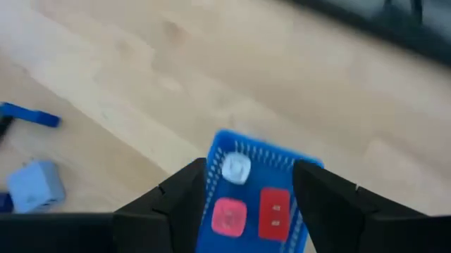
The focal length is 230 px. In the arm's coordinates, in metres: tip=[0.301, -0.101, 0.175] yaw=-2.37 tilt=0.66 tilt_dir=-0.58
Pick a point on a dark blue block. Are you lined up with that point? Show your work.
Dark blue block: at (38, 117)
Where the gripper would land if lowered vertically: (258, 181)
Gap right in the picture ≈ -0.285 m
Gap up in the picture ≈ 0.082 m
Picture right, in the arm's axes = (cos(yaw), sin(yaw)) = (cos(-2.37), sin(-2.37)) = (-0.717, -0.697)
Picture up, in the arm's axes = (-sin(yaw), cos(yaw)) = (0.697, -0.717)
Move = gap right × picture right + gap up × picture up = -0.285 × (-0.717, -0.697) + 0.082 × (0.697, -0.717) = (0.261, 0.140) m
Target = tip + move = (0.301, -0.101) + (0.261, 0.140) = (0.562, 0.039) m
Length of the move = √(0.261² + 0.140²) = 0.296 m
Lined up (within 0.02 m)? 0.296 ≥ 0.02, so no
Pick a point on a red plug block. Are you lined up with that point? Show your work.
Red plug block: at (275, 197)
Where the gripper would land if lowered vertically: (258, 181)
Gap right in the picture ≈ 0.017 m
Gap up in the picture ≈ -0.017 m
Picture right, in the arm's axes = (cos(yaw), sin(yaw)) = (cos(-2.37), sin(-2.37)) = (-0.717, -0.697)
Picture up, in the arm's axes = (-sin(yaw), cos(yaw)) = (0.697, -0.717)
Move = gap right × picture right + gap up × picture up = 0.017 × (-0.717, -0.697) + (-0.017) × (0.697, -0.717) = (-0.024, 0.000) m
Target = tip + move = (0.301, -0.101) + (-0.024, 0.000) = (0.277, -0.101) m
Length of the move = √((-0.024)² + 0.000²) = 0.024 m
Lined up (within 0.02 m)? 0.024 ≥ 0.02, so no
